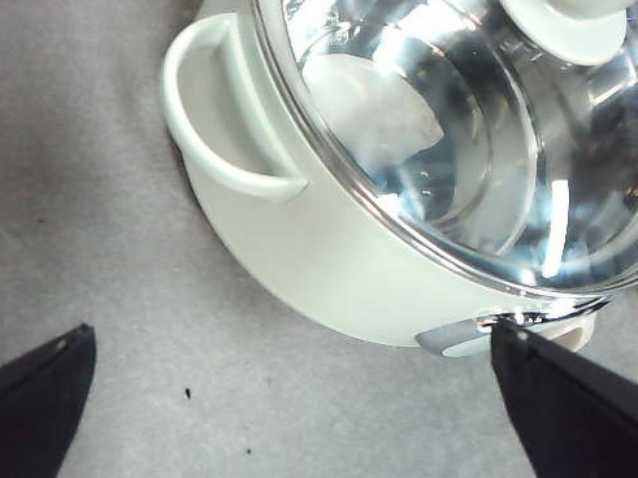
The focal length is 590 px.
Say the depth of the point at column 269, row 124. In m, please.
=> Approx. 0.213 m
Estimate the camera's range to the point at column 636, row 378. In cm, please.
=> Approx. 42.1 cm
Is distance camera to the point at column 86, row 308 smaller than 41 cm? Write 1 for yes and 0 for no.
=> 1
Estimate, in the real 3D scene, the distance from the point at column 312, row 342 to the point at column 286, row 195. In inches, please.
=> Approx. 5.3 in
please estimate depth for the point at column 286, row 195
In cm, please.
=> Approx. 21.8 cm
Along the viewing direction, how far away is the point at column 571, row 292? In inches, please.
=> Approx. 8.9 in
